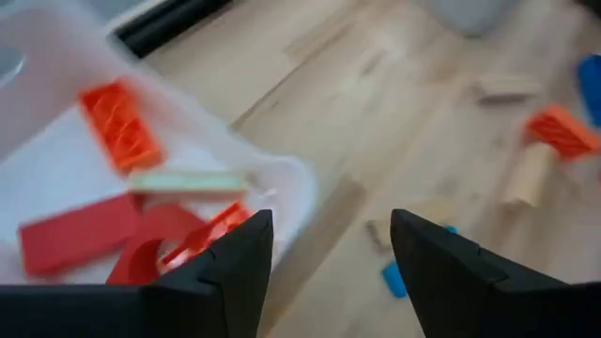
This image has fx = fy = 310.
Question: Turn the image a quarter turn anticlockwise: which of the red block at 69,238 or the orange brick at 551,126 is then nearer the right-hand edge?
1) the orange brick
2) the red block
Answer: 2

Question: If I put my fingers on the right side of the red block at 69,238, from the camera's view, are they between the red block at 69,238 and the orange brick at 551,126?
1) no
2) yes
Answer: 2

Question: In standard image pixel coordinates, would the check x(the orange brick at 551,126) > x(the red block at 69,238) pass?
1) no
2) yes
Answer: 2

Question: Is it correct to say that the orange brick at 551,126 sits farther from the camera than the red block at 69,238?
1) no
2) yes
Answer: 2

